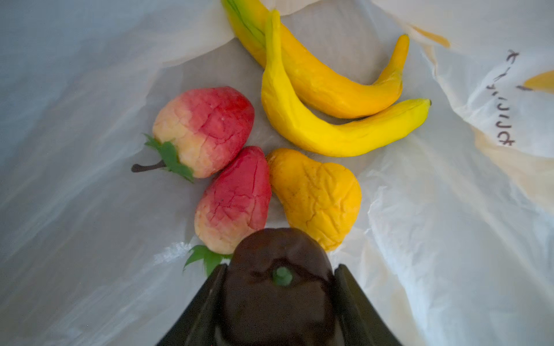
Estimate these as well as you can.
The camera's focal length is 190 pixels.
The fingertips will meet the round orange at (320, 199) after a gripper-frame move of 3cm to the right, 1cm up and 5cm forward.
